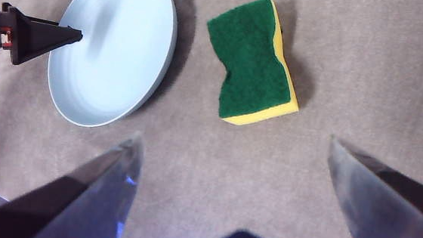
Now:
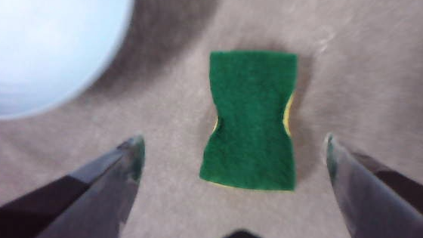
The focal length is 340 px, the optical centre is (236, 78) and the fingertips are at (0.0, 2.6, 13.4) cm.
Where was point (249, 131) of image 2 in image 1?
[245, 68]
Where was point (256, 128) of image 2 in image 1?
[250, 63]
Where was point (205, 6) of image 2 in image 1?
out of view
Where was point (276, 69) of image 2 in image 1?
[256, 14]
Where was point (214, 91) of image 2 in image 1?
[217, 50]
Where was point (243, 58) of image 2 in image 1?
[229, 15]
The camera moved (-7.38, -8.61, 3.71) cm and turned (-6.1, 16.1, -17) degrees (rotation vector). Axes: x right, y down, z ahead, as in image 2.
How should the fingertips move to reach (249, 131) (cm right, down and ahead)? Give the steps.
Same point in image 1: (245, 68)
Lens distortion: small
Without the rotation = (245, 68) rotated by (6.1, -16.1, 17) degrees = (157, 20)
Parallax in y = 20 - 131 = -111 px
Pixels from centre = 20 - 78 = -58 px
Depth = (focal length × move down - pixels from centre × move ahead) / parallax = (340 × (-8.61) - (-58) × 3.71) / (-111) = (-2927.4 - (-215.18)) / (-111) = -2712.22 / (-111) = 24.4 cm
Right of the camera = (x - centre x) × depth / focal length = (249 - 236) × 24.4 / 340 = 0.9 cm
Down from the camera = (y - centre y) × depth / focal length = (131 - 78) × 24.4 / 340 = 3.8 cm
Offset = (right, down, depth) - fingertips = (0.9, 3.8, 24.4) - (0.0, 2.6, 13.4) = (0.9, 1.2, 11.0) cm
Between the fingers? no
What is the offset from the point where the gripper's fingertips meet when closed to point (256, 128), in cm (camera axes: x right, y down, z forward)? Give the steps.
Same point in image 1: (250, 63)
Lens distortion: small
Without the rotation = (250, 63) rotated by (6.1, -16.1, 17) degrees = (163, 16)
Parallax in y = 16 - 128 = -112 px
Pixels from centre = 16 - 78 = -62 px
Depth = (focal length × move down - pixels from centre × move ahead) / parallax = (340 × (-8.61) - (-62) × 3.71) / (-112) = (-2927.4 - (-230.02)) / (-112) = -2697.38 / (-112) = 24.1 cm
Right of the camera = (x - centre x) × depth / focal length = (256 - 236) × 24.1 / 340 = 1.4 cm
Down from the camera = (y - centre y) × depth / focal length = (128 - 78) × 24.1 / 340 = 3.5 cm
Offset = (right, down, depth) - fingertips = (1.4, 3.5, 24.1) - (0.0, 2.6, 13.4) = (1.4, 0.9, 10.7) cm
Between the fingers? no
